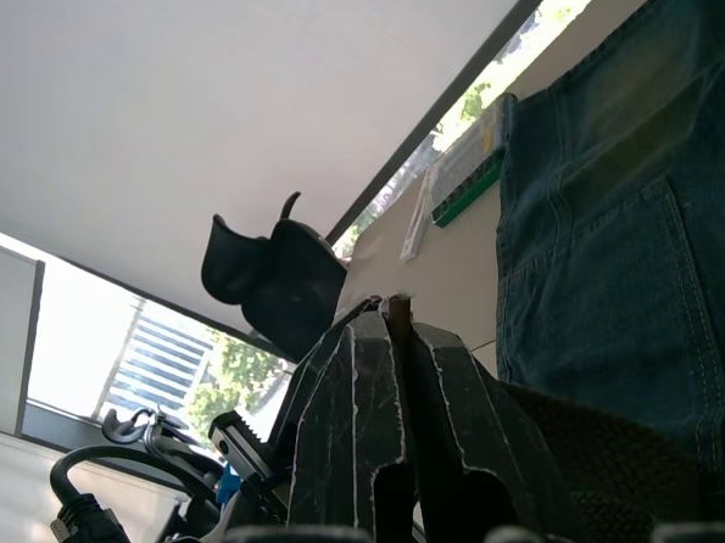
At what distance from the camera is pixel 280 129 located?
967mm

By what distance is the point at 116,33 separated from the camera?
877 millimetres

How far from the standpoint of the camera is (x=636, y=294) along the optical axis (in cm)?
28.2

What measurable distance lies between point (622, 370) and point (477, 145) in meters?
0.37

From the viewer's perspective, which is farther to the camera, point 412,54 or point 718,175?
point 412,54

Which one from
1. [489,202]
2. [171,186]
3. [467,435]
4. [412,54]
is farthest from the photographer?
[171,186]

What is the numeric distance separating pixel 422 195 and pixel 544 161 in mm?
287

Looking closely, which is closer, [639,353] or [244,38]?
[639,353]

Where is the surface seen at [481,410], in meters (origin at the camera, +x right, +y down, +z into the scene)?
(0.016, 0.019, 0.065)

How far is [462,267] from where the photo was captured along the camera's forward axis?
20.17 inches

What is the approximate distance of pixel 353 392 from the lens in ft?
0.22

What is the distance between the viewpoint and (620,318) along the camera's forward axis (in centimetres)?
28.5

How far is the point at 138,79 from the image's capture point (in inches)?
37.05

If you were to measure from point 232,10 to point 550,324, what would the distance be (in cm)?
76.9

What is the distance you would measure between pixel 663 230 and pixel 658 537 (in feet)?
0.94

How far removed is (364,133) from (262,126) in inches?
8.52

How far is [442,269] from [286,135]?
55.7cm

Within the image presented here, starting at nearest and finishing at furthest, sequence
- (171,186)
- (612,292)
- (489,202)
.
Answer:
(612,292) → (489,202) → (171,186)

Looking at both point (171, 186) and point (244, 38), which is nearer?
point (244, 38)

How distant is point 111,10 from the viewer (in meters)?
0.85

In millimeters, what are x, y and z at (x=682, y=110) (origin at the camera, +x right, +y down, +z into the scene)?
(210, -106, 309)

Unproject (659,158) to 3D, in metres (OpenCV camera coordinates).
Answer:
(0.198, -0.075, 0.314)

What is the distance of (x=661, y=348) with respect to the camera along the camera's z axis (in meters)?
0.25
